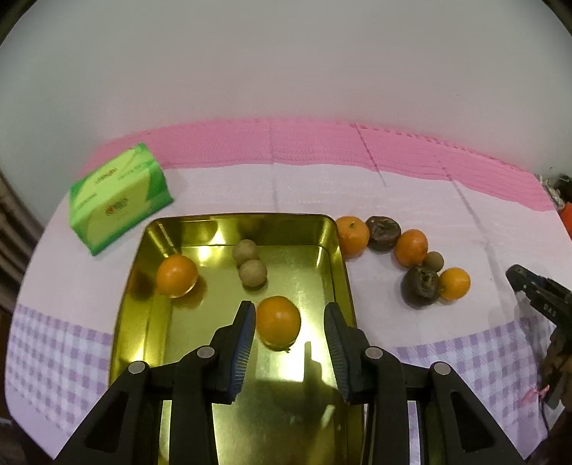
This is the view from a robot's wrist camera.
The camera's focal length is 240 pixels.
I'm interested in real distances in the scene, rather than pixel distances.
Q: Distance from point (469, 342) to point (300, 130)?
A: About 15.7 in apart.
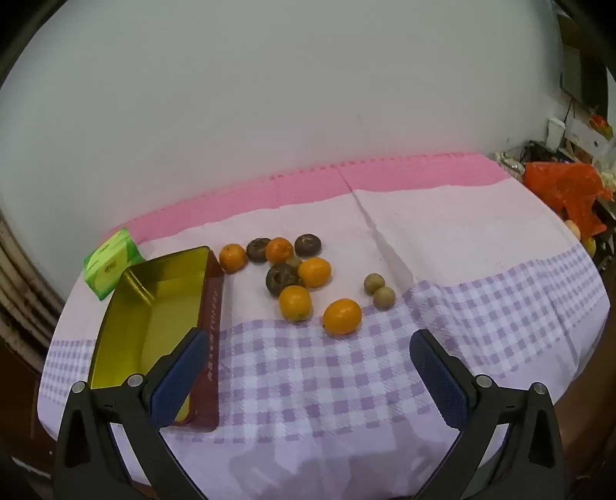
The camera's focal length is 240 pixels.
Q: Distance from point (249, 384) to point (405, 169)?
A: About 20.9 in apart.
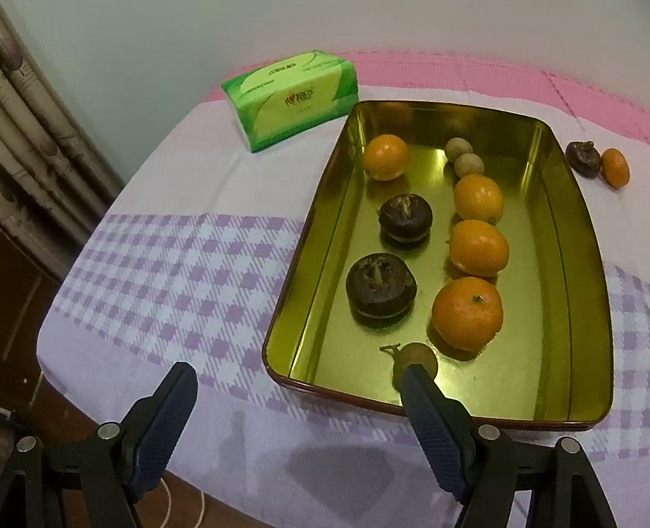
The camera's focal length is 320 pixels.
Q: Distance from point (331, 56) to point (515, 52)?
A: About 12.7 in apart.
